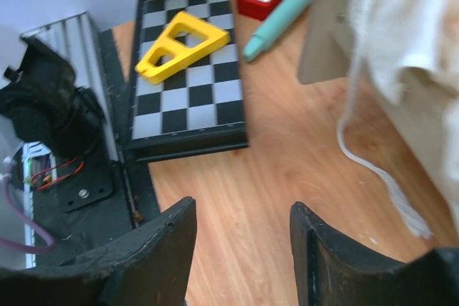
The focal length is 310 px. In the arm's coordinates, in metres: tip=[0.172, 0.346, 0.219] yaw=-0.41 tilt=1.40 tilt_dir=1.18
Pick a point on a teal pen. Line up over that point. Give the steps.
Teal pen: pixel (256, 43)
Going straight down, the gripper lands at: (265, 280)
Offset right in the picture ≈ -0.007 m
Offset up in the picture ≈ 0.336 m
Picture right, in the arm's axes = (cos(yaw), sin(yaw)) = (cos(-0.41), sin(-0.41)) = (0.917, -0.399)
Picture up, in the arm's axes = (-sin(yaw), cos(yaw)) = (0.399, 0.917)
Move = offset right × picture right + offset up × picture up = -0.007 × (0.917, -0.399) + 0.336 × (0.399, 0.917) = (0.128, 0.311) m
New position = tip + move = (0.172, 0.346) + (0.128, 0.311) = (0.300, 0.657) m
Distance to move = √(0.128² + 0.311²) = 0.336 m
Lined up before the move (within 0.02 m)? 0.336 ≥ 0.02, so no
